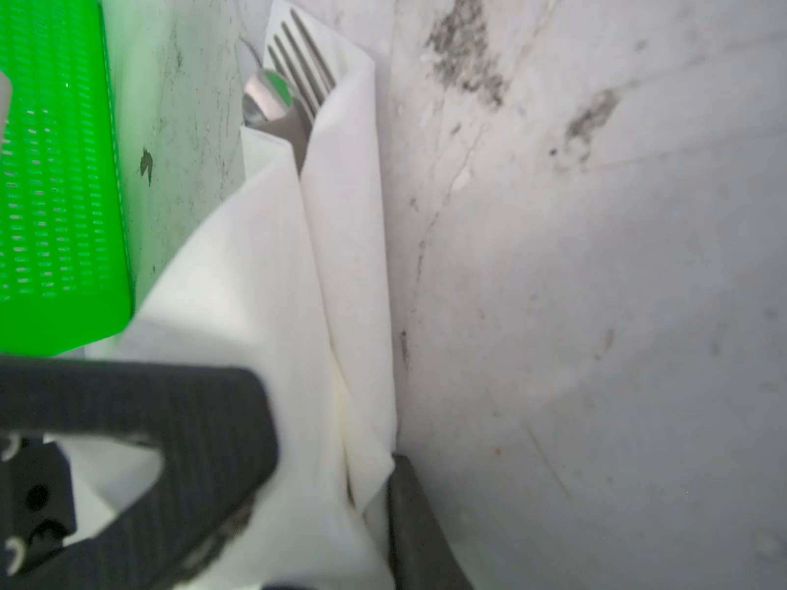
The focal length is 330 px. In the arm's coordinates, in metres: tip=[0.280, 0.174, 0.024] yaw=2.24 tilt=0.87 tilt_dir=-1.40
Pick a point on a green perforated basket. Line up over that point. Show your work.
Green perforated basket: at (36, 224)
Going straight down, the gripper lands at: (384, 458)
Error right in the picture ≈ -0.286 m
Error up in the picture ≈ 0.078 m
Picture right, in the arm's axes = (cos(yaw), sin(yaw)) = (cos(2.24), sin(2.24)) = (-0.620, 0.784)
Picture up, in the arm's axes = (-sin(yaw), cos(yaw)) = (-0.784, -0.620)
Move = error right × picture right + error up × picture up = -0.286 × (-0.620, 0.784) + 0.078 × (-0.784, -0.620) = (0.116, -0.273) m
Goal = tip + move = (0.280, 0.174) + (0.116, -0.273) = (0.396, -0.099) m
Distance to move = √(0.116² + (-0.273)²) = 0.297 m
Lined up already (within 0.02 m)? 0.297 ≥ 0.02, so no
